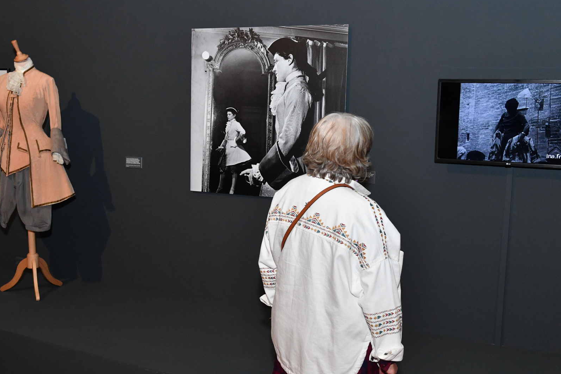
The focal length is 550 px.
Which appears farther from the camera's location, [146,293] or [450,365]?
[146,293]

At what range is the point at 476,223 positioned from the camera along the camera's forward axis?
3.02 m

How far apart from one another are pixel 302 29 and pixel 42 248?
2598 millimetres

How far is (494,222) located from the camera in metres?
2.98

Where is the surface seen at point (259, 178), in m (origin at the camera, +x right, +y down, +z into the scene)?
(-0.13, -0.05, 3.46)

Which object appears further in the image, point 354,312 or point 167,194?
point 167,194

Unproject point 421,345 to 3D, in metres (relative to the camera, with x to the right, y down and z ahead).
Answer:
(0.77, 0.86, 3.02)

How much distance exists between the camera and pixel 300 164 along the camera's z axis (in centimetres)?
334

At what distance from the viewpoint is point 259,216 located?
3.53 metres

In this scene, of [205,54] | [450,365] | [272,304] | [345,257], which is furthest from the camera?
[205,54]

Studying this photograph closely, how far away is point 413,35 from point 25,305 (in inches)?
114

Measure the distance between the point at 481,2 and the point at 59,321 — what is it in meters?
2.94

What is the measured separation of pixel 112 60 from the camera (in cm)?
382

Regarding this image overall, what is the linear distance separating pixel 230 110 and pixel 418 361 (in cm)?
183

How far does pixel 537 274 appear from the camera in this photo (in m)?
2.95

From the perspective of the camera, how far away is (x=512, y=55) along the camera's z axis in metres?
2.87

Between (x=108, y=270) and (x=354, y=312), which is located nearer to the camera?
(x=354, y=312)

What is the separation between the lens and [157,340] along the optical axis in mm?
3012

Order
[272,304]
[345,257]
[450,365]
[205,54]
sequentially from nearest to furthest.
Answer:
1. [345,257]
2. [272,304]
3. [450,365]
4. [205,54]

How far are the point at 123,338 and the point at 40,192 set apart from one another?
1122 millimetres

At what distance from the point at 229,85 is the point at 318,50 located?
1.99 ft

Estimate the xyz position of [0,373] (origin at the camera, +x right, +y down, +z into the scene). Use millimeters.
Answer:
(-1612, 1071, 3125)

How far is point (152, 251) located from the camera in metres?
3.87
